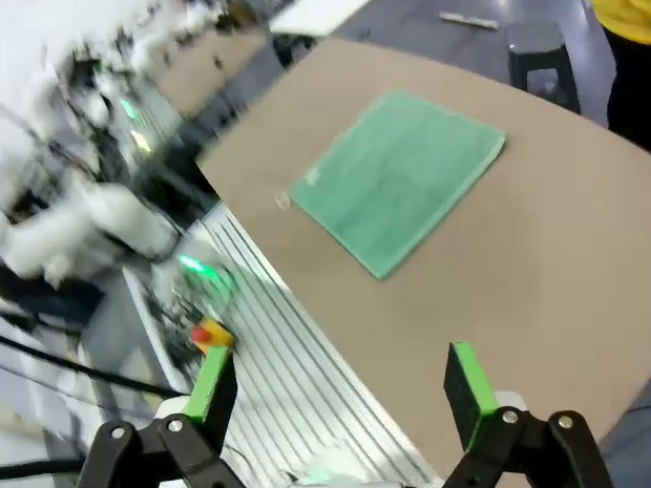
More than 10 inches between the camera and point <534, 127>? (Y/N)
=> Y.
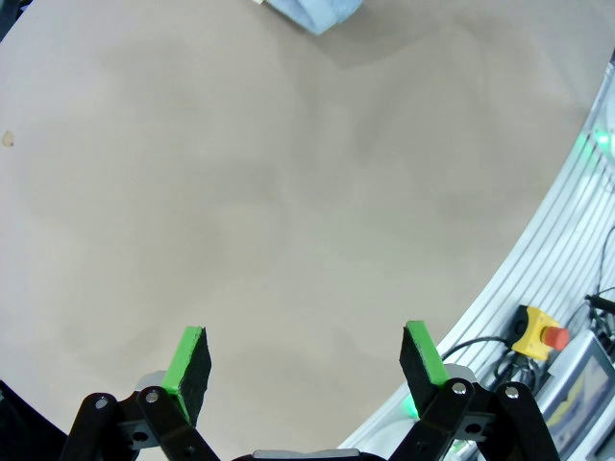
More than 6 inches between the camera and point <223, 204>? (Y/N)
=> Y.
